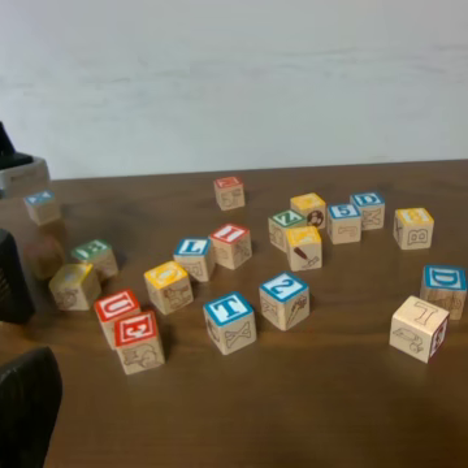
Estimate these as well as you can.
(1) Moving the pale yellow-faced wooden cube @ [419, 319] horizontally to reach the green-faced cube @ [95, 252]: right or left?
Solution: left
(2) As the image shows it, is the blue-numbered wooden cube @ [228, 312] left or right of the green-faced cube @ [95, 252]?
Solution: right
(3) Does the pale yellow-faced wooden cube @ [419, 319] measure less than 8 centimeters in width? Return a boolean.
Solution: true
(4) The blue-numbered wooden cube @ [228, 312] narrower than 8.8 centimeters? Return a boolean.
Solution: true
